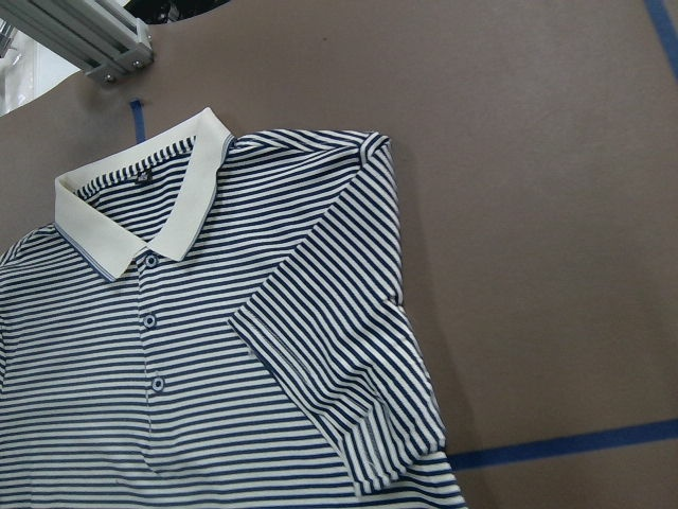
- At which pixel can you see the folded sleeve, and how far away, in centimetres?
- x=339, y=371, 32 centimetres
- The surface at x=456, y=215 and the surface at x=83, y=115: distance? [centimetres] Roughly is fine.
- roughly 37 centimetres
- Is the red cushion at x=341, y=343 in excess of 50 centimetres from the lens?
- not found
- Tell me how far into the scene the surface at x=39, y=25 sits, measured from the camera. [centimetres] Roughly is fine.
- roughly 38 centimetres
